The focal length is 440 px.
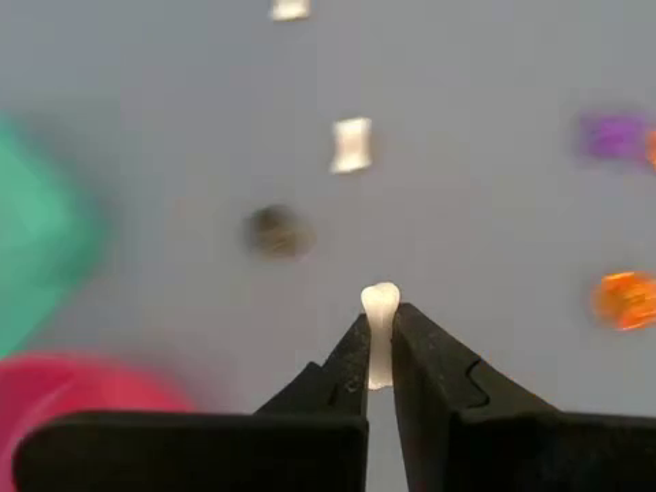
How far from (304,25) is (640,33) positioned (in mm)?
158

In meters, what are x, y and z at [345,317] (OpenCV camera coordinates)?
(0.008, 0.032, 0.198)

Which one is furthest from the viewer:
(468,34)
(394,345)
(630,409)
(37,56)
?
(37,56)

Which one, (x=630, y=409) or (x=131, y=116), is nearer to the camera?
(x=630, y=409)

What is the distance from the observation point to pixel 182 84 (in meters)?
0.22

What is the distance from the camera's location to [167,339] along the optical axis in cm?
20.4

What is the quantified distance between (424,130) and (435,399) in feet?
0.54

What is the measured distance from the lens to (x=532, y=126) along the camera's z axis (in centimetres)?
20.4

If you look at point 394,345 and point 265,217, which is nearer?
point 394,345

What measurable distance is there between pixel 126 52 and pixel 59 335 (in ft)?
0.48

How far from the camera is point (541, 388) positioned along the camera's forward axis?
187 mm

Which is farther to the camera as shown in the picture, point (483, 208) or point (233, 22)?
point (233, 22)

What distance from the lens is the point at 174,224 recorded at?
0.21 m

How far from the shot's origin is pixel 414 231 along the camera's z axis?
201 millimetres

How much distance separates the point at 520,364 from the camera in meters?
0.19

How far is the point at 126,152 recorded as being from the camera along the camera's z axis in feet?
0.72

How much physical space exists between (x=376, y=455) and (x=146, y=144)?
0.599ft

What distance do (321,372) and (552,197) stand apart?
0.552 ft

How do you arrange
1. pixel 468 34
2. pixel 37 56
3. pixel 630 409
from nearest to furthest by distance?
1. pixel 630 409
2. pixel 468 34
3. pixel 37 56

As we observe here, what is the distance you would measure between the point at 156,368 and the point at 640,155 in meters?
0.24

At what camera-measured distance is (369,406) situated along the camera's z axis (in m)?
0.19

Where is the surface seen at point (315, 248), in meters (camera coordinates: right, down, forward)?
(-0.006, 0.001, 0.204)

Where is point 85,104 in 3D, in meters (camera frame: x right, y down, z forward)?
(-0.126, -0.073, 0.227)
